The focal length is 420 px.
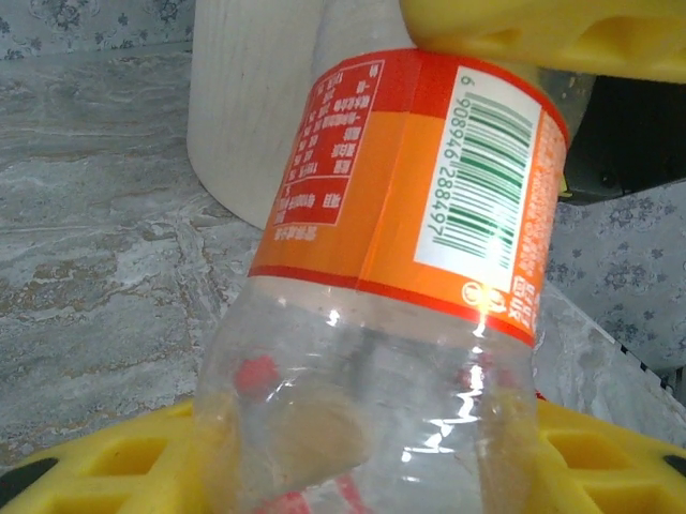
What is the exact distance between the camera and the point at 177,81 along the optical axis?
1.498 ft

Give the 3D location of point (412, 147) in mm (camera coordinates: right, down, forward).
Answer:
(10, -17, 63)

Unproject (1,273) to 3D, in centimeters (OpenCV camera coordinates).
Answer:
(-22.4, 1.0, 26.9)

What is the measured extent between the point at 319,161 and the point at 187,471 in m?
0.053

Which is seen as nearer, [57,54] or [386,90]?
[386,90]

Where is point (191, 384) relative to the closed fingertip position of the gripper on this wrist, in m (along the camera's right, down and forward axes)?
(-0.105, 0.049, 0.183)

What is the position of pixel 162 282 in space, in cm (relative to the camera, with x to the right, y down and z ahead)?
(-13.8, 1.8, 31.0)

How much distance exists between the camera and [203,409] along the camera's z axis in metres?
0.069

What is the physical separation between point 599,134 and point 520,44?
99 millimetres

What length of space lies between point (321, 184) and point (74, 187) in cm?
33.8

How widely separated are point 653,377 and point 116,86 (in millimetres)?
664

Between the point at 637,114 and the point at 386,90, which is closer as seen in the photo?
the point at 386,90

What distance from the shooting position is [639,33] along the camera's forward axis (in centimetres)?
5.7

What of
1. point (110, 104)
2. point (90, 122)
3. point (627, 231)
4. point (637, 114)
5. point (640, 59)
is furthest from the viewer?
point (627, 231)

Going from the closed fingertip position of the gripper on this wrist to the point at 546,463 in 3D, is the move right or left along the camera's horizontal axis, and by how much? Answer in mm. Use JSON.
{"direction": "right", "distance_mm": 28}

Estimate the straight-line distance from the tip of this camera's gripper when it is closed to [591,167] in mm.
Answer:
110

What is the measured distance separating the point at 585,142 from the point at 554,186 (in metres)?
0.080

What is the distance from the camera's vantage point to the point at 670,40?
56 millimetres

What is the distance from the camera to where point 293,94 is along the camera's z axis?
273mm

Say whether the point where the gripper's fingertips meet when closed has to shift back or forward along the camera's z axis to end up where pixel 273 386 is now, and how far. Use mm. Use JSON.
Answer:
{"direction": "back", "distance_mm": 33}

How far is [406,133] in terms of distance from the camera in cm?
6.4

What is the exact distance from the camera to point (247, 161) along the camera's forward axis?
32.8 centimetres

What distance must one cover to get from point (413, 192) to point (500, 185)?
0.046 feet

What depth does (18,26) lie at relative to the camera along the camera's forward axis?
390 millimetres

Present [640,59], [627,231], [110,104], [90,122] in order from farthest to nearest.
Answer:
[627,231] → [110,104] → [90,122] → [640,59]

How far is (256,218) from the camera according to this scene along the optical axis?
368 millimetres

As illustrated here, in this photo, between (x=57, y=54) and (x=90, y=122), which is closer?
(x=90, y=122)
